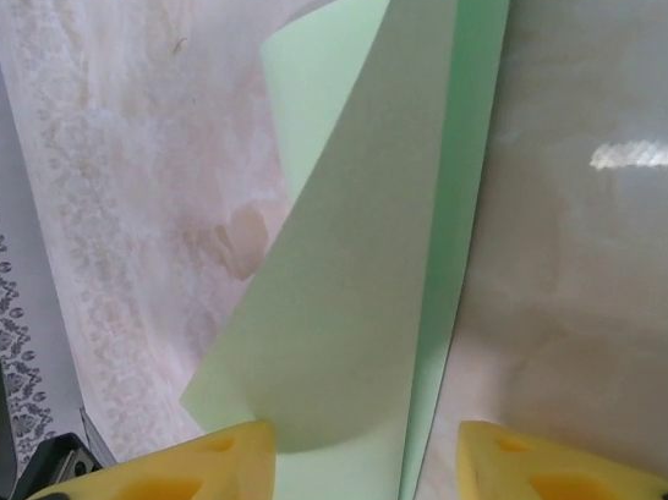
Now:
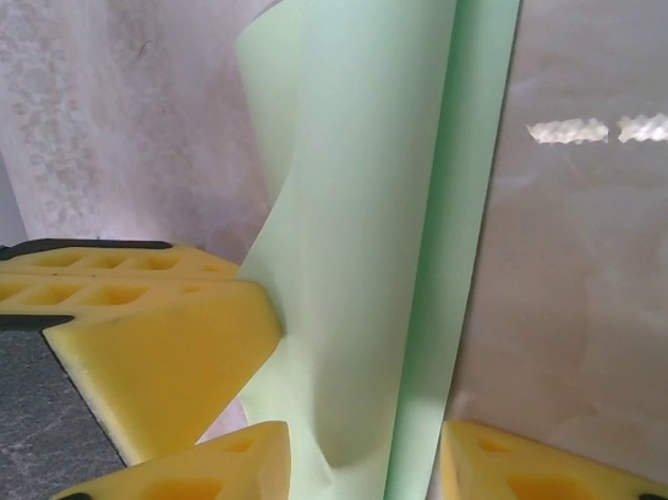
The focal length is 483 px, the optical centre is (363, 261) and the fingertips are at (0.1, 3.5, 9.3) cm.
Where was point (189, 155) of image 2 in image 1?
[214, 141]
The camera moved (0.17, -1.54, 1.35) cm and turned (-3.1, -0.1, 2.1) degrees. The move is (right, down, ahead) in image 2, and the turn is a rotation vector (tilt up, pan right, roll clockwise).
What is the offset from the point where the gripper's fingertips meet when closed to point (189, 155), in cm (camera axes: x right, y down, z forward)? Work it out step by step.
Match in image 1: (214, 141)
Lens distortion: small
With the camera's turn undone = (214, 141) rotated by (3.1, 0.1, -2.1) degrees = (208, 119)
Disparity in y = 119 - 155 = -36 px
Pixels from centre = 119 - 261 = -142 px
Depth = (focal length * move down - pixels from centre * move ahead) / disparity = (483 * (-1.54) - (-142) * 1.35) / (-36) = (-743.82 - (-191.7)) / (-36) = -552.12 / (-36) = 15.3 cm
Right of the camera = (x - centre x) * depth / focal length = (189 - 363) * 15.3 / 483 = -5.5 cm
Down from the camera = (y - centre y) * depth / focal length = (155 - 261) * 15.3 / 483 = -3.4 cm
Offset = (right, down, depth) - fingertips = (-5.5, -3.4, 15.3) - (0.1, 3.5, 9.3) = (-5.6, -6.9, 6.0) cm
Between the fingers? no
